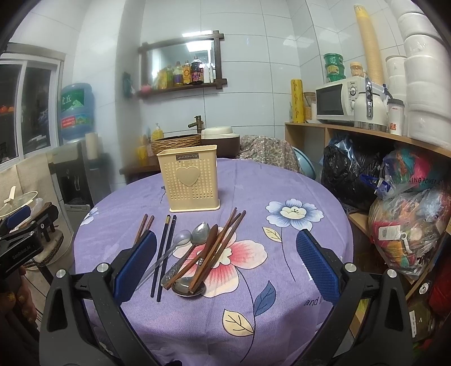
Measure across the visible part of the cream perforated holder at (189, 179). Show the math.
Actual span ≈ 13.3 cm
Edges: (163, 180), (217, 177)
Apparent span = √((217 - 163)² + (180 - 177)²) = 54 px
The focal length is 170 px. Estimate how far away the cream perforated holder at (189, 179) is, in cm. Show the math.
Distance from the camera = focal length × actual span / apparent span = 170 × 13.3 / 54 = 41.9 cm
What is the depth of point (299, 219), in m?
0.358
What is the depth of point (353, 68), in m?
0.607
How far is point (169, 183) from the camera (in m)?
0.408
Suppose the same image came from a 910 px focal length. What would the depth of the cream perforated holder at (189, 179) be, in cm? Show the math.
Distance from the camera = focal length × actual span / apparent span = 910 × 13.3 / 54 = 224.1 cm
